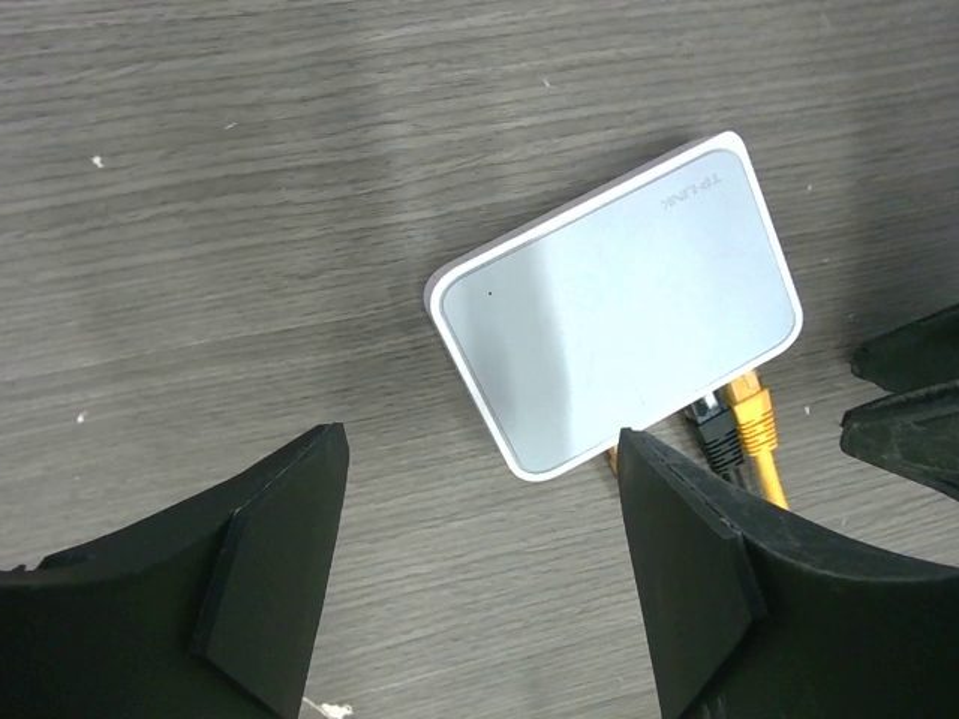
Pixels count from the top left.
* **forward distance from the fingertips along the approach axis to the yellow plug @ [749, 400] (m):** 0.043
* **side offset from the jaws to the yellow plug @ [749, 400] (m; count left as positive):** -0.088
